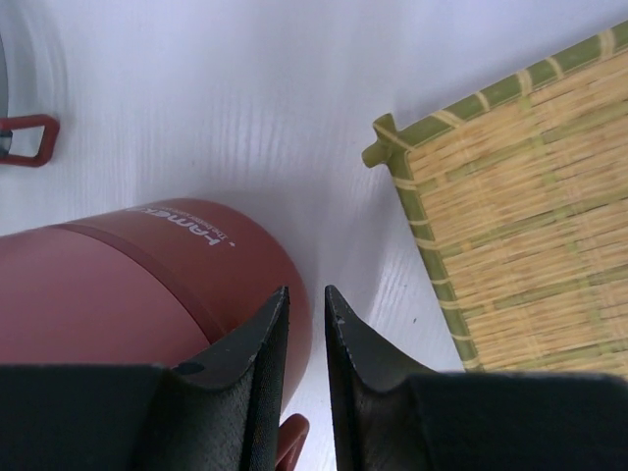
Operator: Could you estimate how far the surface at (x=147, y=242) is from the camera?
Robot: Estimated at 0.14 metres.
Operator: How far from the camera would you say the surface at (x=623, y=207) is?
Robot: I'd estimate 0.16 metres.
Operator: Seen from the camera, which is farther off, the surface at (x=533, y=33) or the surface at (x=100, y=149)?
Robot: The surface at (x=100, y=149) is farther.
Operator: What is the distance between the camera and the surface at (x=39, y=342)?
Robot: 0.10 metres or so.
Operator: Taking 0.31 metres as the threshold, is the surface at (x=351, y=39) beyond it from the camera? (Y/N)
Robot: N.
